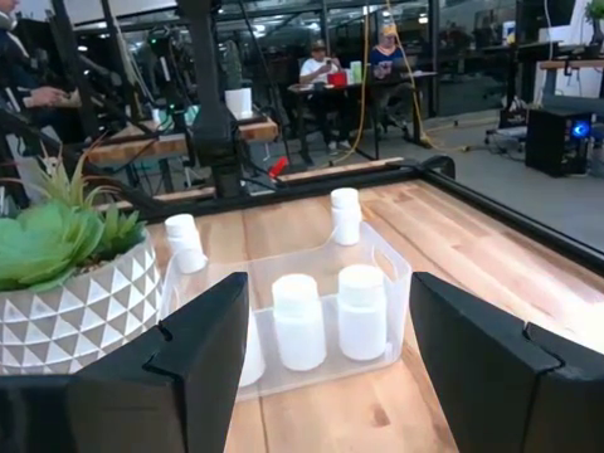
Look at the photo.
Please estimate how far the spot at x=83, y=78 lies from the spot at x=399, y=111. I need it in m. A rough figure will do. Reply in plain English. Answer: It's about 3.5 metres.
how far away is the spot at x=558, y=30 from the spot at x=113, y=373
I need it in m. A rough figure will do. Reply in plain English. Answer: It comes to 4.5 metres.
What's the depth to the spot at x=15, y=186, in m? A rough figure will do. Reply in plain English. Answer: The depth is 0.7 metres.
